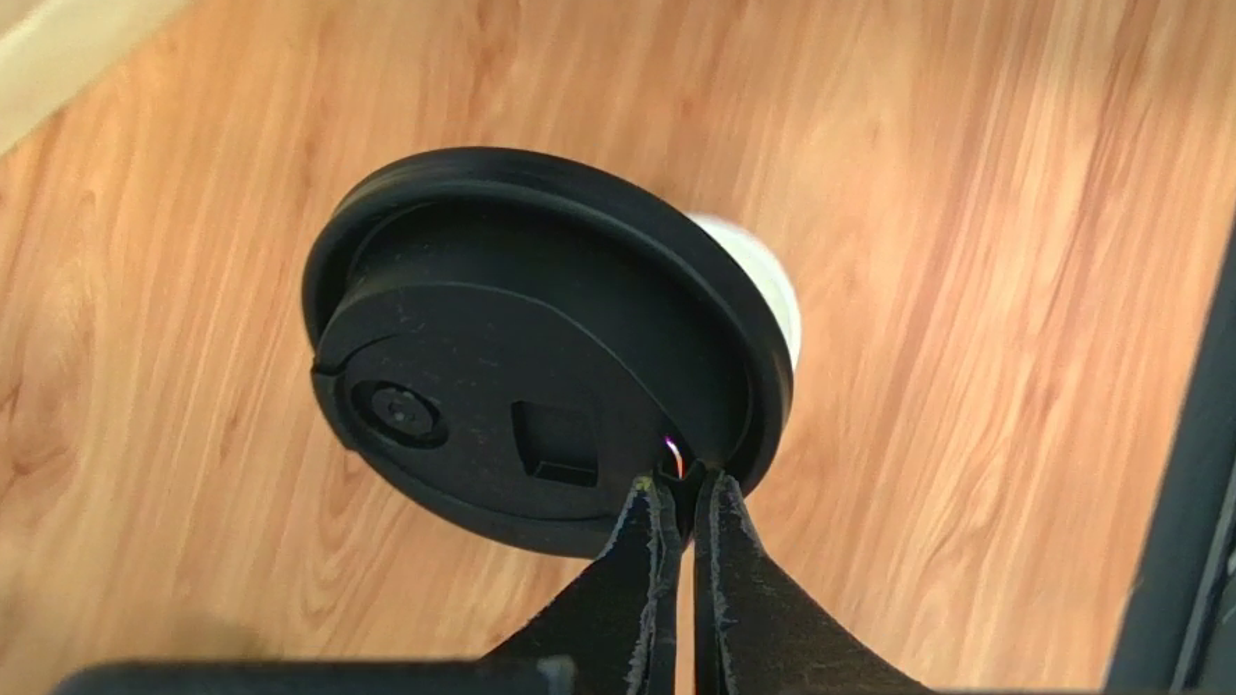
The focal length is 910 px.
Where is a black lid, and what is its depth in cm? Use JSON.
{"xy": [543, 329], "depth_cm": 13.1}
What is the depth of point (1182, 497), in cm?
41.6
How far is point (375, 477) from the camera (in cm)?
45.1
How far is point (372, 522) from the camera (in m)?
0.45
